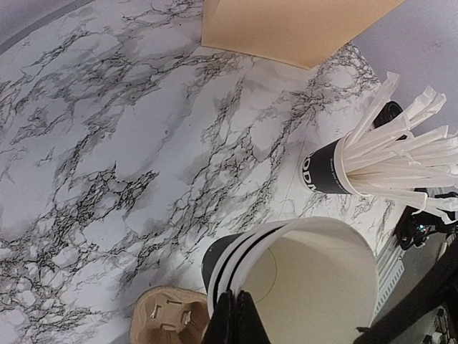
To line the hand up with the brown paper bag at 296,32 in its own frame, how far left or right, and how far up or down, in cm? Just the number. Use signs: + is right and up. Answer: 9.1, 15.3
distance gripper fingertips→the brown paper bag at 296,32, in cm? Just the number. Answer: 35.3
